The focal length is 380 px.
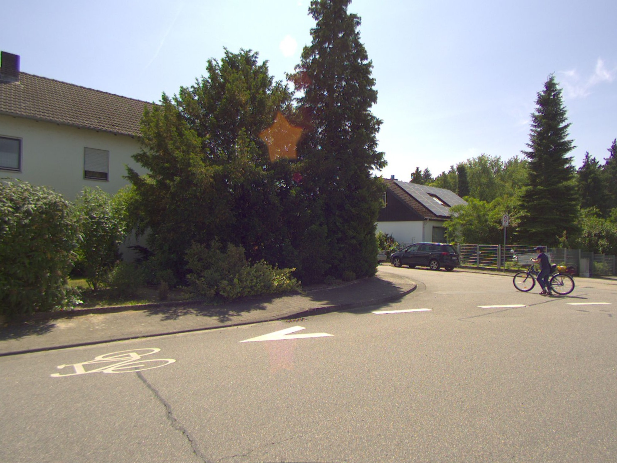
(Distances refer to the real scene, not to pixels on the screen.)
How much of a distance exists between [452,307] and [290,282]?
13.0 ft

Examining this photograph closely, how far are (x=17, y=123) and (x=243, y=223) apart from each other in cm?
1060

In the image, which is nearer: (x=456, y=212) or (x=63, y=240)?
(x=63, y=240)

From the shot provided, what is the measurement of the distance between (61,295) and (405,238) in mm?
28775

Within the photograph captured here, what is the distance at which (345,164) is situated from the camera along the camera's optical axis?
1321 cm

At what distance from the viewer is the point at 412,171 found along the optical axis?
5410 cm

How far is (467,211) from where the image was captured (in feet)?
98.2

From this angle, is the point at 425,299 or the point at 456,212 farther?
the point at 456,212

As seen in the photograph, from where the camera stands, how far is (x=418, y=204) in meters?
32.7

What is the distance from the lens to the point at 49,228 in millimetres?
6347

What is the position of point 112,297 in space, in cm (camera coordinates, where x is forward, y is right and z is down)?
(825, -435, 140)

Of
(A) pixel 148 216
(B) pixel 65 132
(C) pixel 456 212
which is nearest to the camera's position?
(A) pixel 148 216

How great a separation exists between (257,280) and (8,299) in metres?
4.76

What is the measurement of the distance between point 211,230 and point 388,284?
574cm

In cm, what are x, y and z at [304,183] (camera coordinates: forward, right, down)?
(1263, -15, -155)

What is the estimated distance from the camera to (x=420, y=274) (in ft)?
56.6

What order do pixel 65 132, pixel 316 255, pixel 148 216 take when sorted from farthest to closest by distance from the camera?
pixel 65 132, pixel 148 216, pixel 316 255

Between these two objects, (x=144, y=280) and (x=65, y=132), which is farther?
(x=65, y=132)

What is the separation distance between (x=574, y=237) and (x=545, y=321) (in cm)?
2832

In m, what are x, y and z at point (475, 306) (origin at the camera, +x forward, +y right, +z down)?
(9.03, 3.90, 1.69)

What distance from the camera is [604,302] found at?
10.3 m

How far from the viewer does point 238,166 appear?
32.1 ft

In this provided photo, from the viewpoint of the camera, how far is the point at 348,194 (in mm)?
14025
